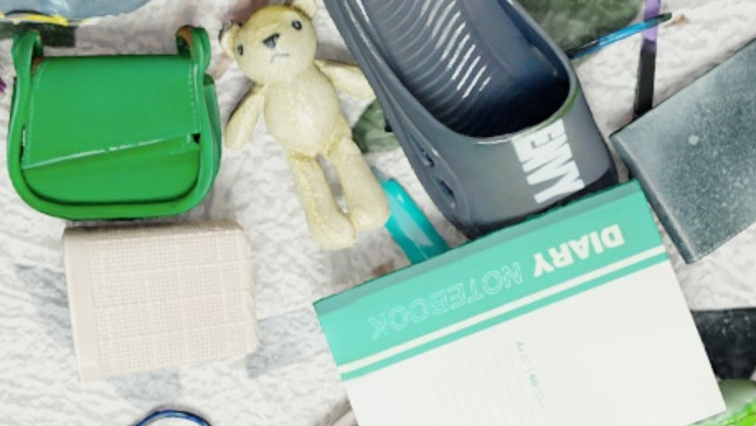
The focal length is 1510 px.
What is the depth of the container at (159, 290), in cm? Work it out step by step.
Endpoints: (67, 299), (255, 299)
Real span ≈ 11.6 cm
Span in the image = 255 − 67 = 188 px
Depth = focal length × real span / span in the image = 1510 × 11.6 / 188 = 93.2 cm
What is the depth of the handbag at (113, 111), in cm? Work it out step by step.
Endpoints: (8, 125), (220, 125)
Real span ≈ 13.0 cm
Span in the image = 220 − 8 = 212 px
Depth = focal length × real span / span in the image = 1510 × 13.0 / 212 = 92.6 cm
